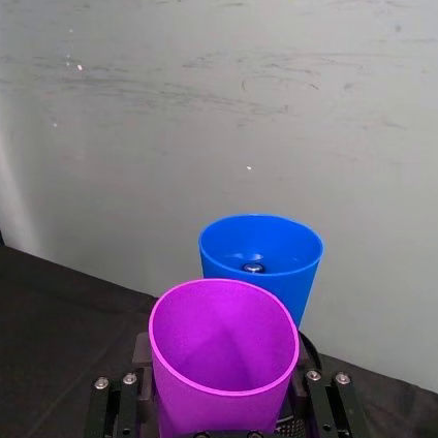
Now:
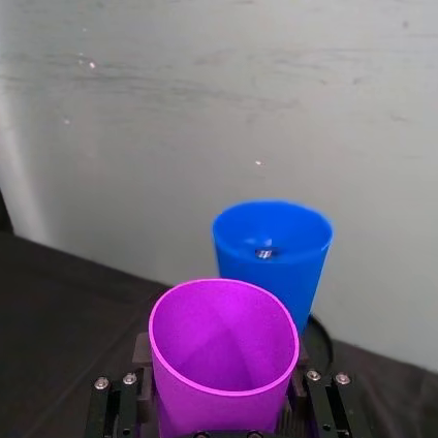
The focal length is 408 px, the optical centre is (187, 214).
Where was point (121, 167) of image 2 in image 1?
[110, 171]
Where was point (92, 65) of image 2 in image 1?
[79, 67]
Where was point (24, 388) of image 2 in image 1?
[3, 409]
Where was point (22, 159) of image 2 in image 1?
[9, 162]
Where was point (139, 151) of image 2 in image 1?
[129, 155]
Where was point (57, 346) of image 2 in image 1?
[39, 363]
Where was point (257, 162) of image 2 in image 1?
[248, 168]
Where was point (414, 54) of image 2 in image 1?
[406, 59]
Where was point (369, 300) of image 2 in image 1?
[361, 306]
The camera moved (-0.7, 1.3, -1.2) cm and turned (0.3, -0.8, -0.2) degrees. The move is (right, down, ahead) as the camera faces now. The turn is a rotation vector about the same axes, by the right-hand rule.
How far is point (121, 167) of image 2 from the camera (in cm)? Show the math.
In image 1: (110, 171)
Lens distortion: small
Corrected for the turn = (110, 171) rotated by (-0.3, 0.8, 0.2) degrees = (116, 173)
Disparity in y = 173 − 167 = 6 px, too small to triangulate
Depth by eye ≈ 79.8 cm
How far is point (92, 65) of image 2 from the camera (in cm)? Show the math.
In image 1: (79, 67)
Lens distortion: small
Corrected for the turn = (79, 67) rotated by (-0.3, 0.8, 0.2) degrees = (86, 70)
Disparity in x = 86 − 92 = -6 px, too small to triangulate
Depth by eye ≈ 72.3 cm
